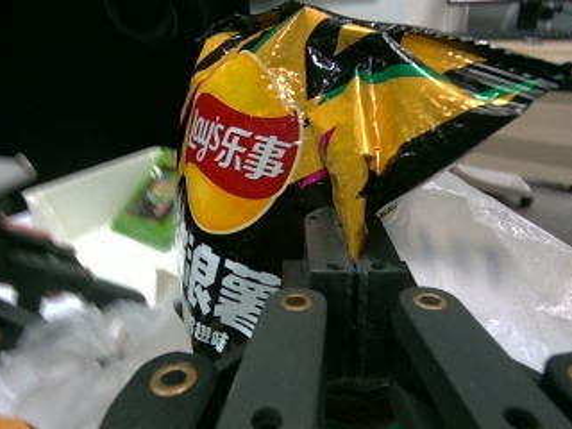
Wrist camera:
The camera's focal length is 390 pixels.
pixel x=297, y=151 camera distance ... 4.9 inches
estimated depth of pixel x=556, y=93 ... 45.3 inches
camera-to-pixel x=231, y=226 distance ... 5.7 inches
viewer distance to pixel x=449, y=142 ... 3.5 inches
distance from camera to pixel x=52, y=290 ... 10.6 inches
